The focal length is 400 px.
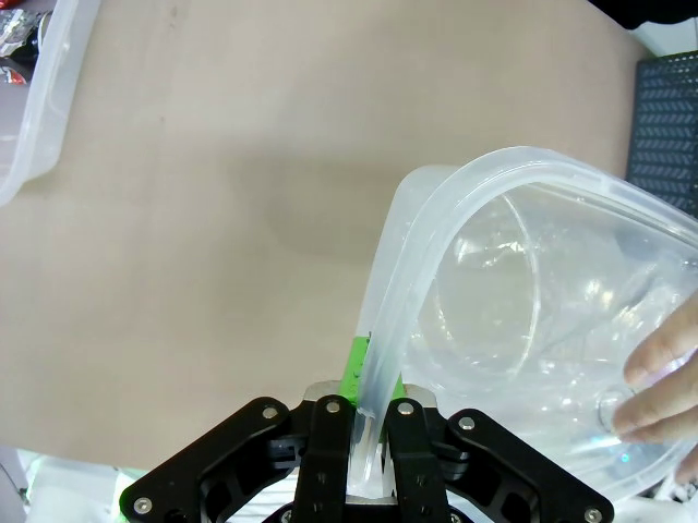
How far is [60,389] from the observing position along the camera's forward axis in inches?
10.71

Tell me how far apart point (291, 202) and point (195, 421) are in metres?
0.22

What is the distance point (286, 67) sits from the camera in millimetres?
301

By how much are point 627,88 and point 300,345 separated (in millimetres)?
492

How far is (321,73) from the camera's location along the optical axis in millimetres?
308

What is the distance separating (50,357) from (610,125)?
62.3 centimetres

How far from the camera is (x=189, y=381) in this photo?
320mm

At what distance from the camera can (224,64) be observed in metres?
0.29

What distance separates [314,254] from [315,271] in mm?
16

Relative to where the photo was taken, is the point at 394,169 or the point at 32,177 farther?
the point at 394,169

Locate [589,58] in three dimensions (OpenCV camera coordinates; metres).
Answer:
(0.285, -0.242, 0.342)

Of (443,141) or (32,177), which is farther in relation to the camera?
(443,141)

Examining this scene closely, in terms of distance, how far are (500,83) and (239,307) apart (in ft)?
1.06

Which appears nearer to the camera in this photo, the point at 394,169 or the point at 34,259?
the point at 34,259

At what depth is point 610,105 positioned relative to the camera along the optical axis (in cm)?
36.2

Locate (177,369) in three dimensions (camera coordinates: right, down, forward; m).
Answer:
(-0.141, 0.086, 0.315)

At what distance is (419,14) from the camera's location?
0.29m

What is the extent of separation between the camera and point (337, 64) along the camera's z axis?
12.02 inches

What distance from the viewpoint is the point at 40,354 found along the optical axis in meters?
0.26

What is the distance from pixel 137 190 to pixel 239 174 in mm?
85

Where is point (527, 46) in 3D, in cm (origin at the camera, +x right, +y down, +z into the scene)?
(19.0, -22.7, 32.5)
